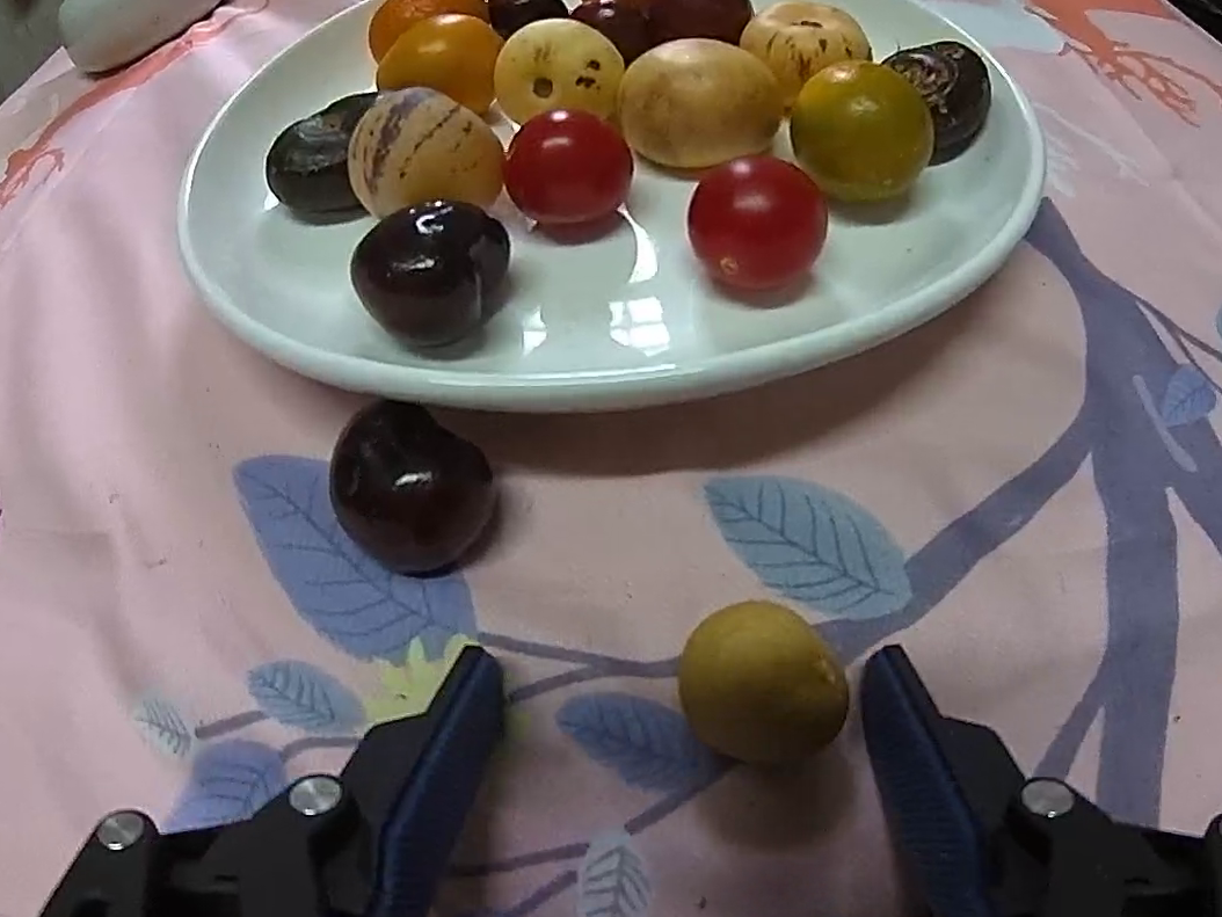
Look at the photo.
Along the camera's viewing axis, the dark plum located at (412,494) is 0.120 m out.
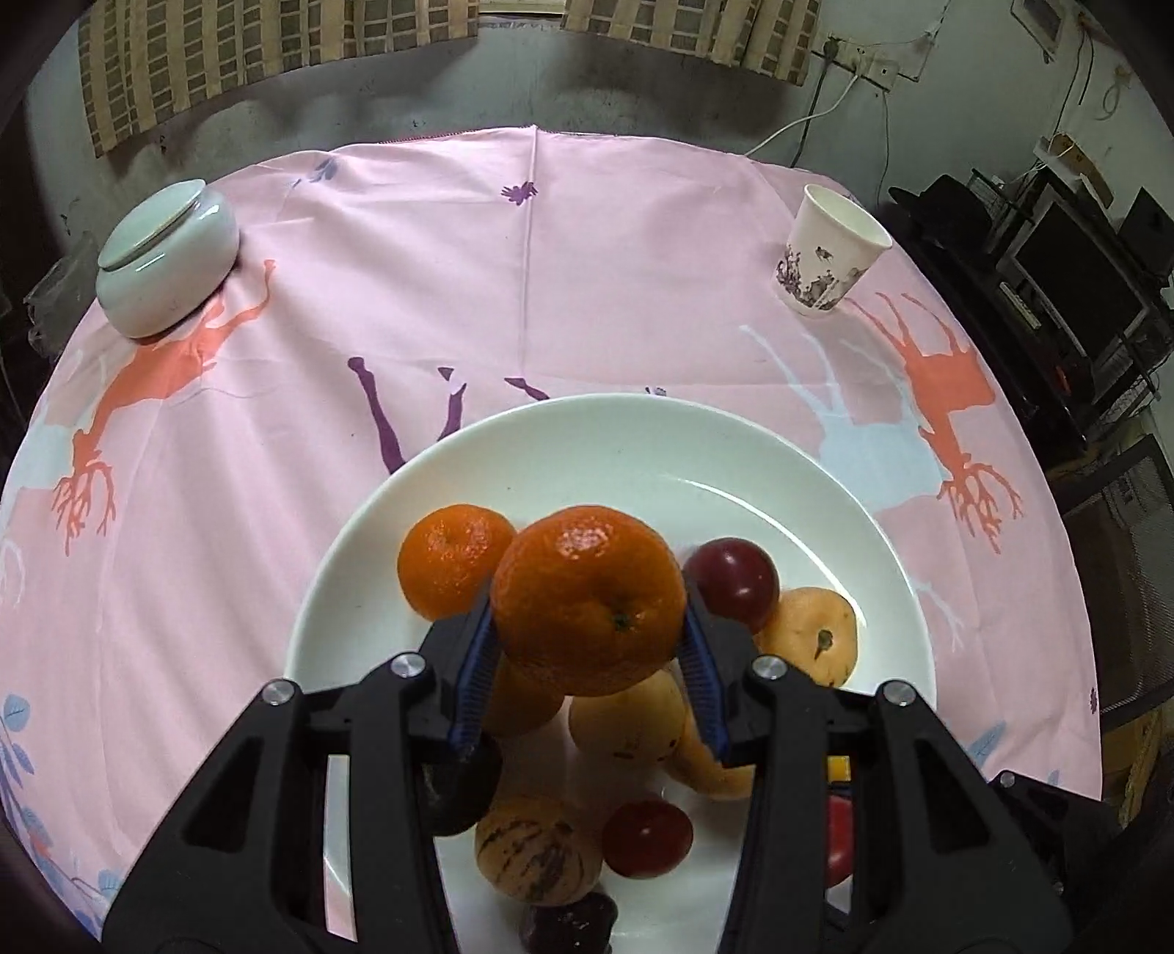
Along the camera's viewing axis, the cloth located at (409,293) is 0.252 m out.
